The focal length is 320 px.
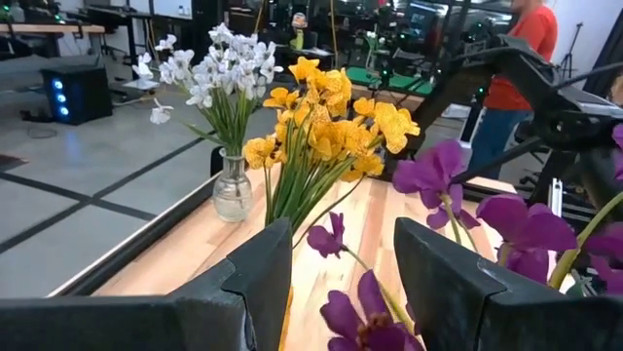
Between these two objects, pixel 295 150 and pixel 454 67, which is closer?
pixel 295 150

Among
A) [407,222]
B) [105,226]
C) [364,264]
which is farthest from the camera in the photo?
[105,226]

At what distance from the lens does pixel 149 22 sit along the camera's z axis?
413.2 centimetres

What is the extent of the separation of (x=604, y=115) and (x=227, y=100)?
46.4cm

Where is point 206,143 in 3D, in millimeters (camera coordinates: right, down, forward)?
(-1024, -331, 2991)

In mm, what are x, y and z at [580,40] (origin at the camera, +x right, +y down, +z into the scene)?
(3417, -1773, 4009)

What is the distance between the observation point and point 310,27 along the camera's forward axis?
4184 millimetres

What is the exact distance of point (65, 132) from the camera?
279.7cm

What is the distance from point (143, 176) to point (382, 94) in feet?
5.87

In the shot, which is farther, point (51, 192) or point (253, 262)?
point (51, 192)

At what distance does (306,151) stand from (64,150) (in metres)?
3.01

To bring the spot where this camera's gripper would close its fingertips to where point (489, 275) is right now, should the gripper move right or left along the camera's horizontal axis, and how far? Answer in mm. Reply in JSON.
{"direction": "right", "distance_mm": 26}

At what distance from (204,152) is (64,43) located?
2010 mm

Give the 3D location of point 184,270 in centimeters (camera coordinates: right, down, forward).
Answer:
(-19.2, 13.5, 46.3)

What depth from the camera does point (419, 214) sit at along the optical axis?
70.7 centimetres

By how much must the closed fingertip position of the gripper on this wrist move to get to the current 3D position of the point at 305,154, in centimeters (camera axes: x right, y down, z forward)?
(-1.8, -3.8, 14.5)

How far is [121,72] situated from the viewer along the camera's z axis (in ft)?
13.88

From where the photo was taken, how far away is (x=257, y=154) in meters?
0.27

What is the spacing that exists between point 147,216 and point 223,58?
5.758ft

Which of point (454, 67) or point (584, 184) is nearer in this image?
point (584, 184)

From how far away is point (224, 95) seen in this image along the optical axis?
468 mm

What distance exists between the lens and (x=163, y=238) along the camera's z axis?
520 millimetres

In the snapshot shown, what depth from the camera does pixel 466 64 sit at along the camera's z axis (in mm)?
528

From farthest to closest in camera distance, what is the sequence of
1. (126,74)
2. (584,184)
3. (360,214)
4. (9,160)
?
1. (126,74)
2. (9,160)
3. (360,214)
4. (584,184)

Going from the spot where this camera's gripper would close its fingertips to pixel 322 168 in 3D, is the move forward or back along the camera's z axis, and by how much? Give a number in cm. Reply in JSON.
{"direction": "forward", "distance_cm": 14.9}

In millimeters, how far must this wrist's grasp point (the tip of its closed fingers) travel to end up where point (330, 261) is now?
437

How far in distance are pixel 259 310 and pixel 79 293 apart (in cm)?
44.7
